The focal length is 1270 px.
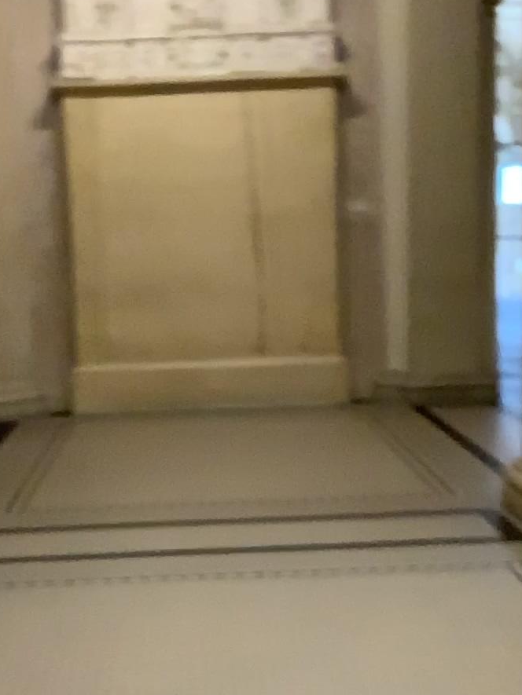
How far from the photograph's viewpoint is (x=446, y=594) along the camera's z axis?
4.89m

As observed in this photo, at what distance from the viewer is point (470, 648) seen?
4271mm

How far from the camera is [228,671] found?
161 inches

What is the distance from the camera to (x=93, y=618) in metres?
4.67
